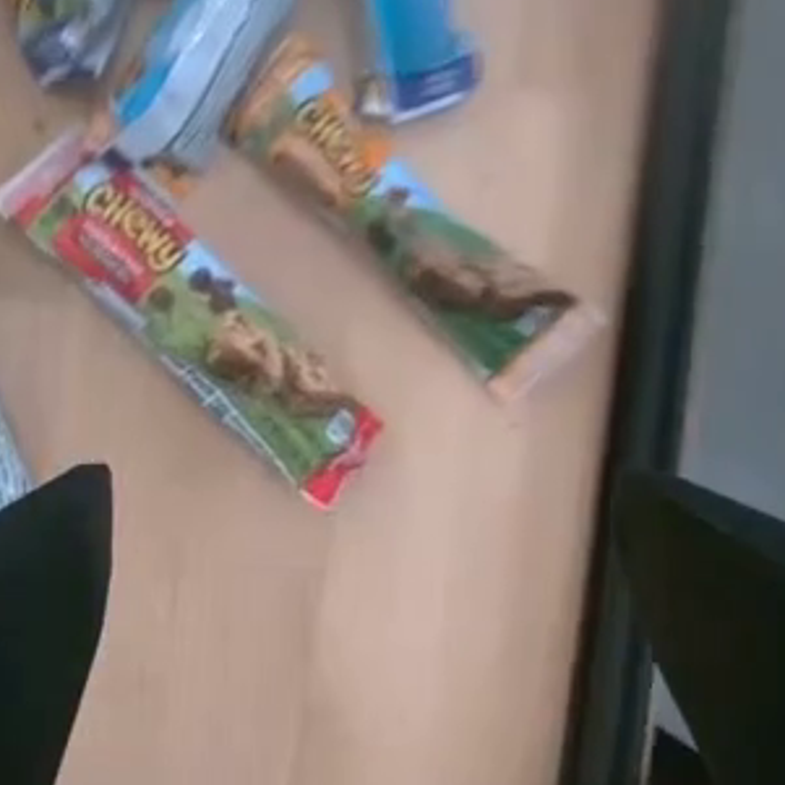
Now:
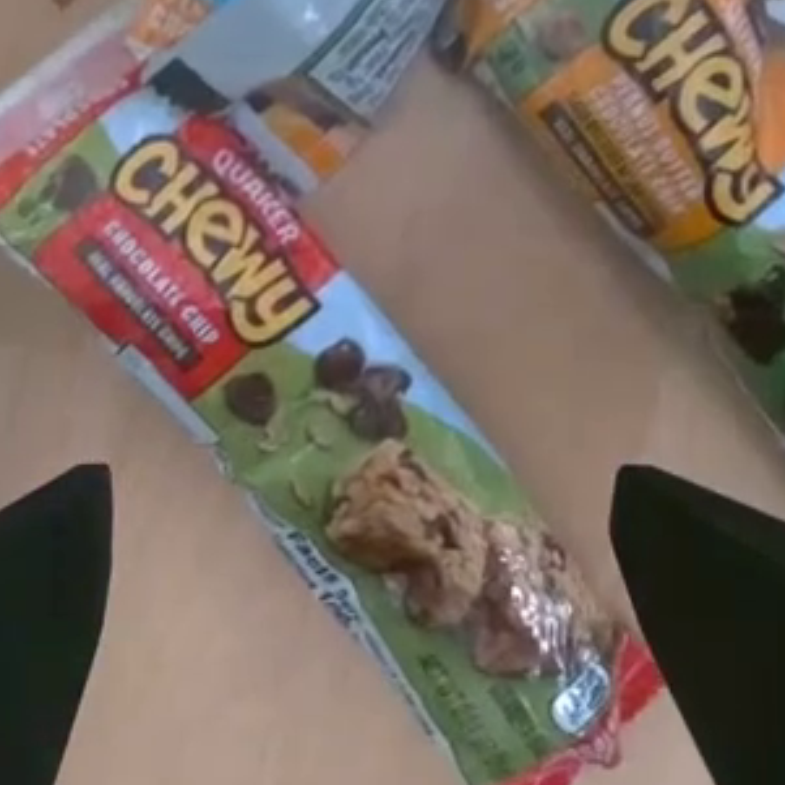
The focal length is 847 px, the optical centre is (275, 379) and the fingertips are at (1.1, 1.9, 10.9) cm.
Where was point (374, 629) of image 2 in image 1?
[236, 412]
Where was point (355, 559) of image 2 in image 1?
[222, 374]
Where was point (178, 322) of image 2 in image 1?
[124, 266]
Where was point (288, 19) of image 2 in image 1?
[159, 125]
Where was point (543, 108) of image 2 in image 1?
[274, 156]
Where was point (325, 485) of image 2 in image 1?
[202, 336]
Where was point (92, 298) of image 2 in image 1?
[81, 259]
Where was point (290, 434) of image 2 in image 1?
[182, 315]
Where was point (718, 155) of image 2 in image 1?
[347, 166]
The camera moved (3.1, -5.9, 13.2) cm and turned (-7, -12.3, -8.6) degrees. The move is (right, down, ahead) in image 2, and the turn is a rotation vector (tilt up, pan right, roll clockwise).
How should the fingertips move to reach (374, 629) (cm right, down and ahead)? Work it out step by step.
In image 1: (236, 412)
Lens distortion: small
Corrected for the turn = (236, 412) rotated by (7, 12.3, 8.6) degrees = (422, 316)
Disparity in y = 316 − 629 = -313 px
Pixels from centre = 316 − 379 = -63 px
Depth = (focal length × move down − pixels from centre × move ahead) ÷ disparity = (847 × (-5.9) − (-63) × 13.2) ÷ (-313) = (-4997.3 − (-831.6)) ÷ (-313) = -4165.7 ÷ (-313) = 13.3 cm
Right of the camera = (x − centre x) × depth ÷ focal length = (374 − 275) × 13.3 ÷ 847 = 1.6 cm
Down from the camera = (y − centre y) × depth ÷ focal length = (629 − 379) × 13.3 ÷ 847 = 3.9 cm
Offset = (right, down, depth) − fingertips = (1.6, 3.9, 13.3) − (1.1, 1.9, 10.9) = (0.5, 2.0, 2.4) cm
If I closed now, would that point be between the fingertips? no
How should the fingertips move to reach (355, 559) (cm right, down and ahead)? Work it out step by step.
In image 1: (222, 374)
Lens distortion: small
Corrected for the turn = (222, 374) rotated by (7, 12.3, 8.6) degrees = (414, 275)
Disparity in y = 275 − 559 = -284 px
Pixels from centre = 275 − 379 = -104 px
Depth = (focal length × move down − pixels from centre × move ahead) ÷ disparity = (847 × (-5.9) − (-104) × 13.2) ÷ (-284) = (-4997.3 − (-1372.8)) ÷ (-284) = -3624.5 ÷ (-284) = 12.8 cm
Right of the camera = (x − centre x) × depth ÷ focal length = (355 − 275) × 12.8 ÷ 847 = 1.2 cm
Down from the camera = (y − centre y) × depth ÷ focal length = (559 − 379) × 12.8 ÷ 847 = 2.7 cm
Offset = (right, down, depth) − fingertips = (1.2, 2.7, 12.8) − (1.1, 1.9, 10.9) = (0.1, 0.8, 1.9) cm
If I closed now, would that point be between the fingertips? maybe
